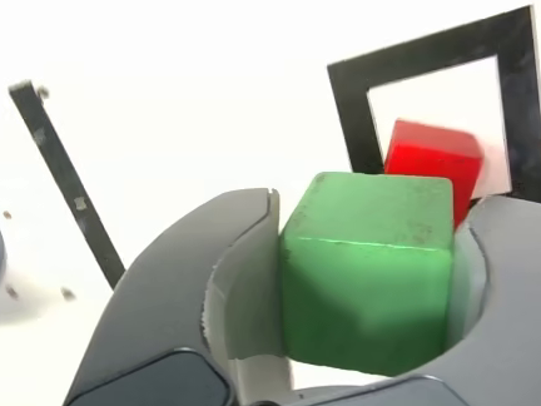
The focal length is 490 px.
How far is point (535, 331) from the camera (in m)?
0.07
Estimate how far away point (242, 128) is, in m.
0.28
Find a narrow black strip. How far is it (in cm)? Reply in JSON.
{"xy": [26, 100], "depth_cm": 29.7}
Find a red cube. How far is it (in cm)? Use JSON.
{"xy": [425, 150], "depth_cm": 21.8}
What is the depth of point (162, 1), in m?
0.25
